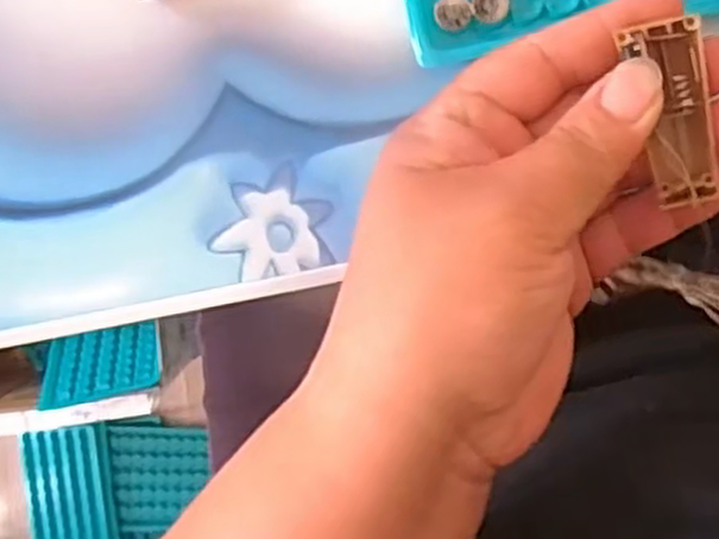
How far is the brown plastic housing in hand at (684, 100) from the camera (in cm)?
22.5
